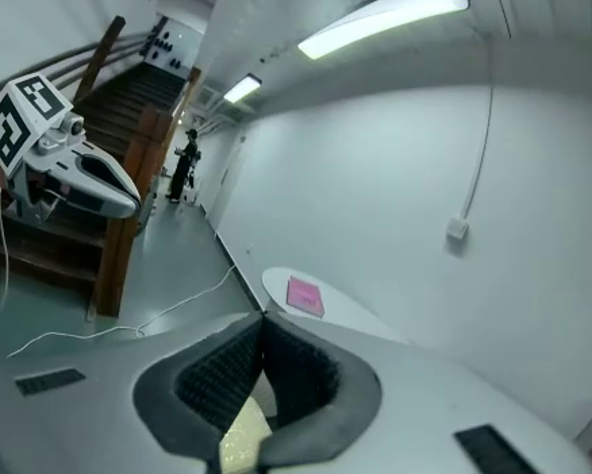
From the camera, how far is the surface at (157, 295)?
4.7 ft
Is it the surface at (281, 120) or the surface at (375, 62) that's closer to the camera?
the surface at (375, 62)
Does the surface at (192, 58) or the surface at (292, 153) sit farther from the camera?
the surface at (192, 58)
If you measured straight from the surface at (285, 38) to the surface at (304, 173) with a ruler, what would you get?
4.4 ft
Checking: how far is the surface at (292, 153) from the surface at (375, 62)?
3.9 ft
